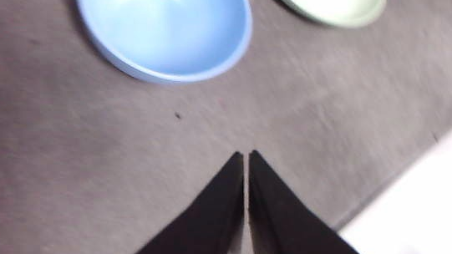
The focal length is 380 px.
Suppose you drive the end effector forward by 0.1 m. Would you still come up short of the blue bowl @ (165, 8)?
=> Yes.
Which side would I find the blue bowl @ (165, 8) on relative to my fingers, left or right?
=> left
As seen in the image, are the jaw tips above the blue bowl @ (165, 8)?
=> No.
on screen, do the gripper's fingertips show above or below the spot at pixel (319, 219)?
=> Above.
